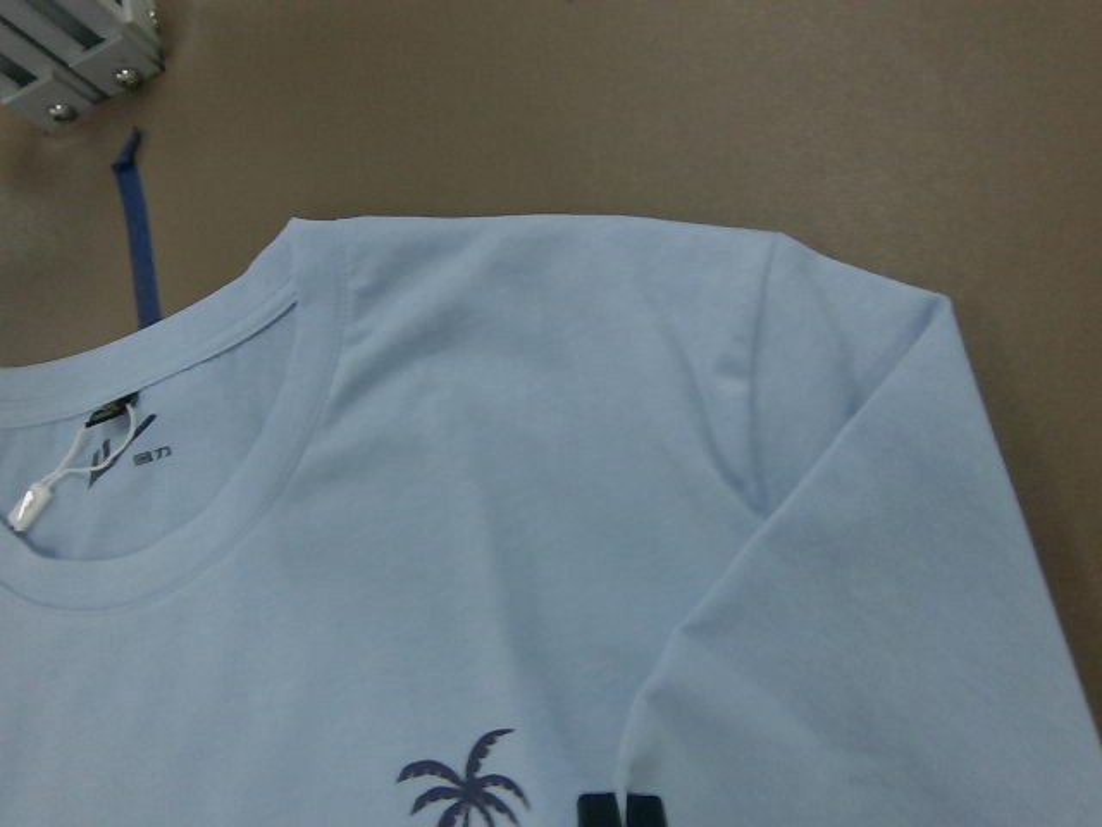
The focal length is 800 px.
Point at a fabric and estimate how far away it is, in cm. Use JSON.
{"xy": [495, 517], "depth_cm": 24.1}
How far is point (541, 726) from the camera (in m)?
0.221
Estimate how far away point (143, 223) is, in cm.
31.0
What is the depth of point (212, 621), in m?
0.261
